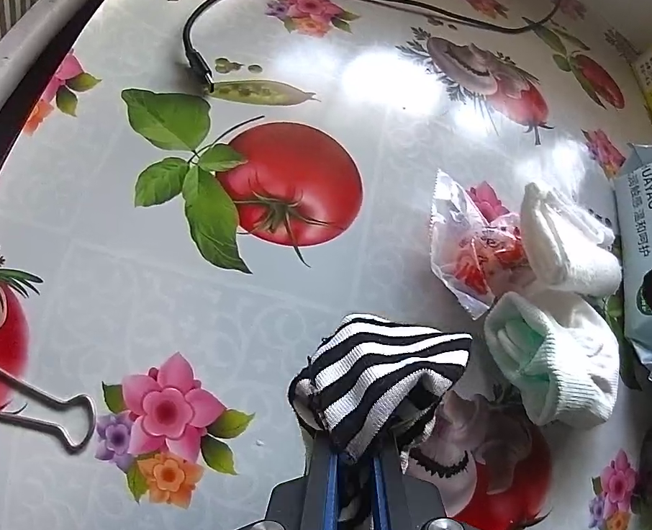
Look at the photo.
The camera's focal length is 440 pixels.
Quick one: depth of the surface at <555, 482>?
The depth is 7.2 in.
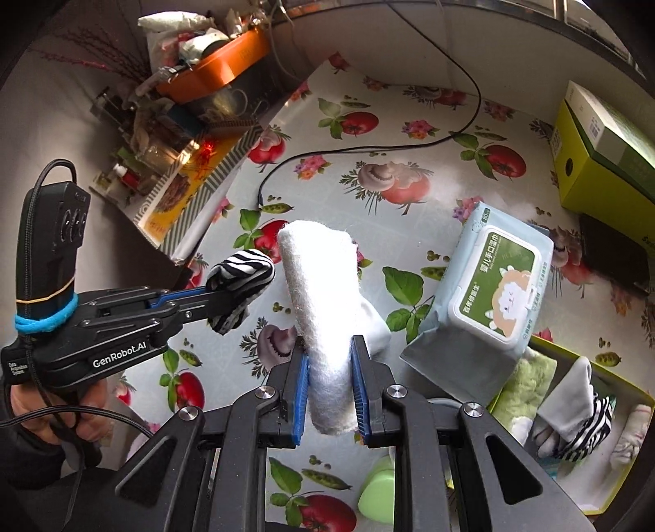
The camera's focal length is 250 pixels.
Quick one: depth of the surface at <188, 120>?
The depth is 19.2 in.
